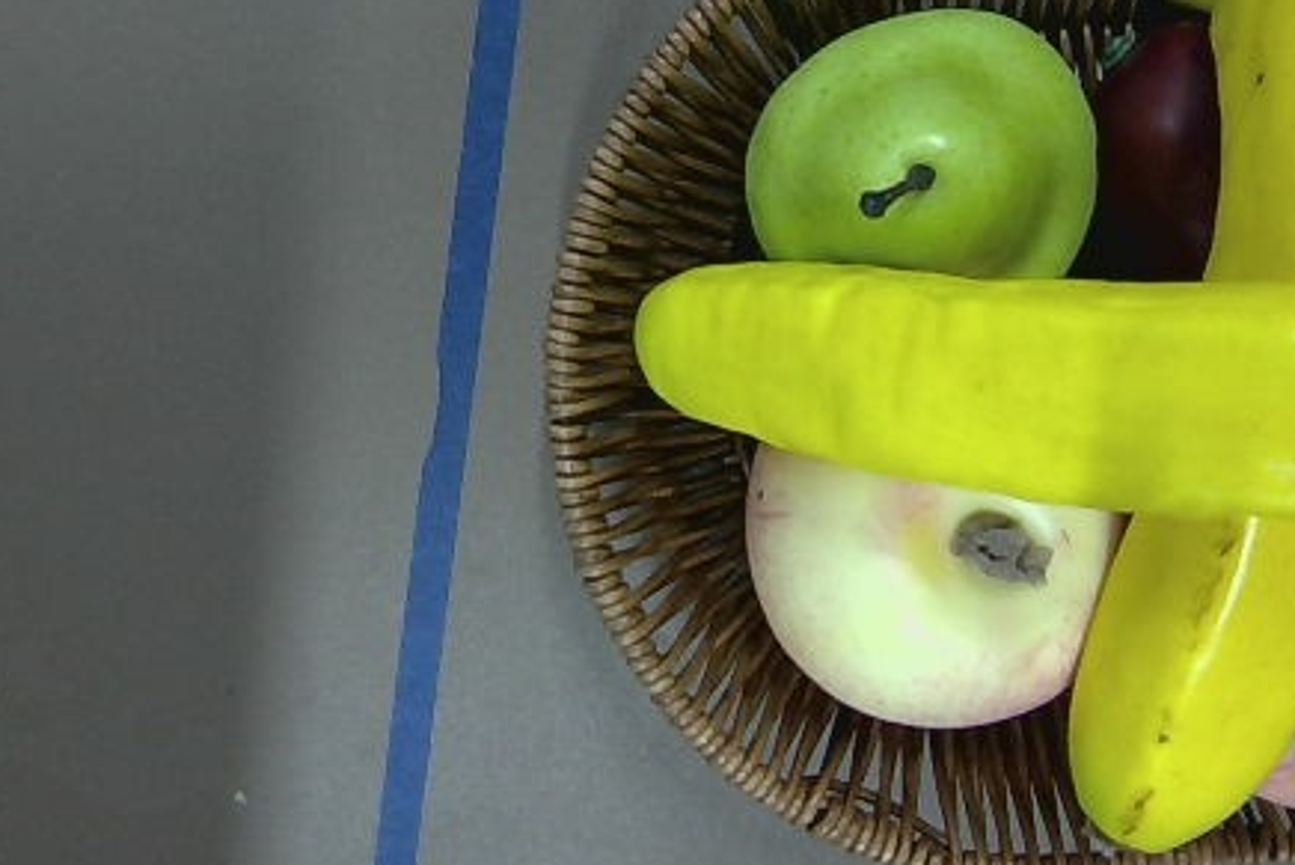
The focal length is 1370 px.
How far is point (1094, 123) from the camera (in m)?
0.30
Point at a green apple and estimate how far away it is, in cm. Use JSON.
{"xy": [925, 147], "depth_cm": 27.8}
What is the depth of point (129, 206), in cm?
32.4
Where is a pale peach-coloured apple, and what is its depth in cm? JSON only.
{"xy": [931, 607], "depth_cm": 26.7}
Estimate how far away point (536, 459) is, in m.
0.34
